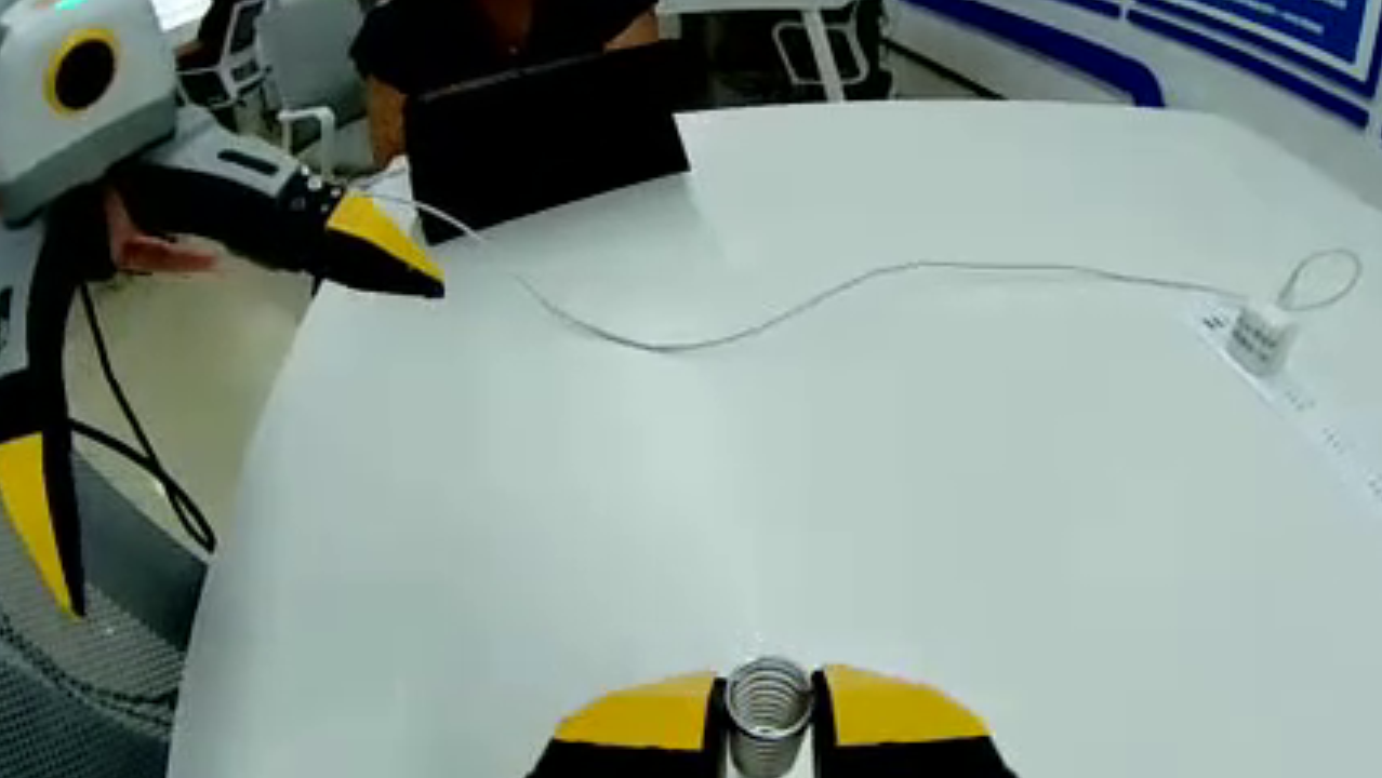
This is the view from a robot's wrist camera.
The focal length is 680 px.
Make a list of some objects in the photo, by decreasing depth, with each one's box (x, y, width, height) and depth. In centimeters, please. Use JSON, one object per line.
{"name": "black laptop", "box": [406, 42, 301, 188], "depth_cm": 45.8}
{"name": "white charger", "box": [1226, 301, 72, 78], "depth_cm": 33.4}

